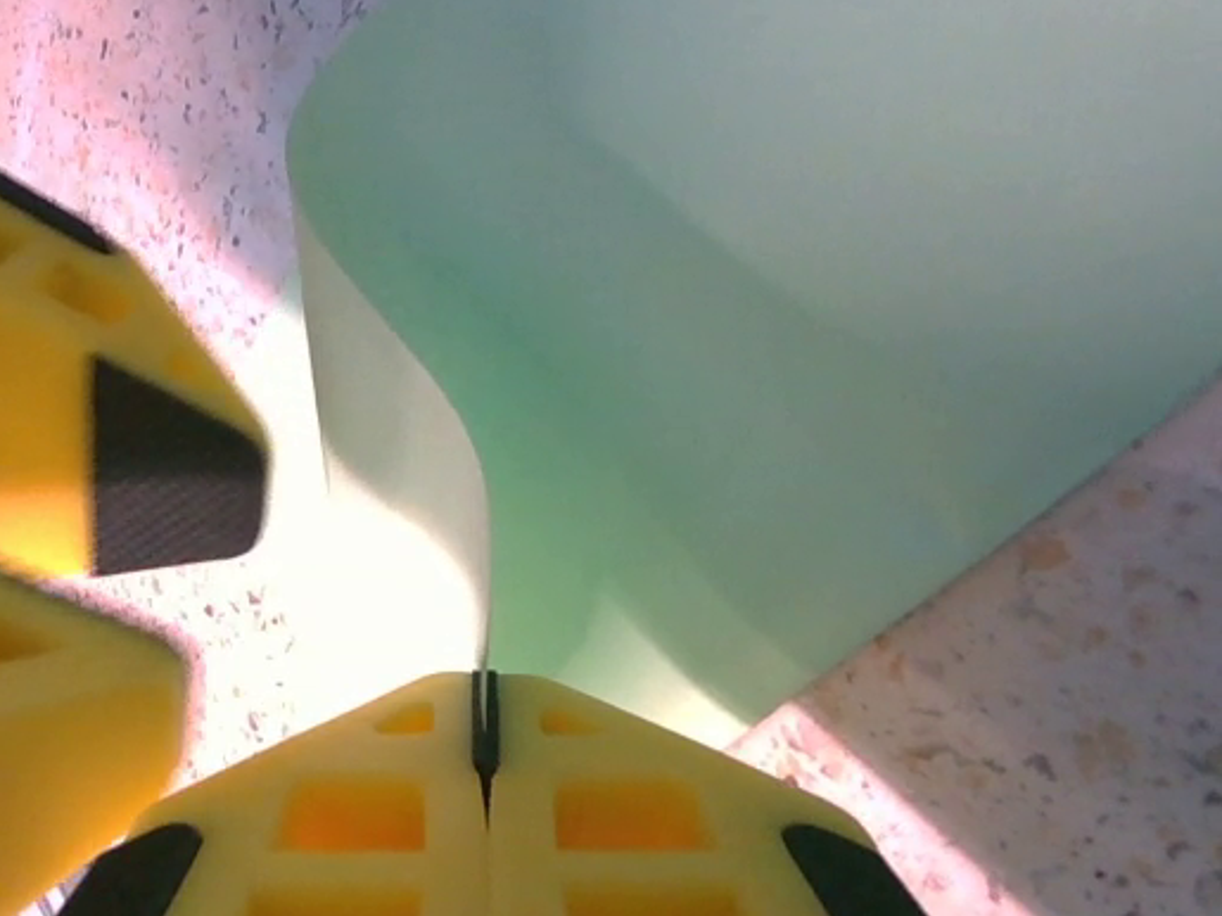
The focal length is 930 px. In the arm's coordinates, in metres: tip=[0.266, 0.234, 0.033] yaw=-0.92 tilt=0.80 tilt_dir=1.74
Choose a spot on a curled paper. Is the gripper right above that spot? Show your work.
Curled paper: at (781, 229)
Spot straight below the gripper: (631, 648)
Gap right in the picture ≈ 0.017 m
Gap up in the picture ≈ 0.049 m
Picture right, in the arm's axes = (cos(yaw), sin(yaw)) = (cos(-0.92), sin(-0.92)) = (0.606, -0.796)
Picture up, in the arm's axes = (-sin(yaw), cos(yaw)) = (0.796, 0.606)
Move = gap right × picture right + gap up × picture up = 0.017 × (0.606, -0.796) + 0.049 × (0.796, 0.606) = (0.049, 0.016) m
New position = tip + move = (0.266, 0.234) + (0.049, 0.016) = (0.315, 0.250) m
Length of the move = √(0.049² + 0.016²) = 0.052 m
Lined up (within 0.02 m)? 0.052 ≥ 0.02, so no
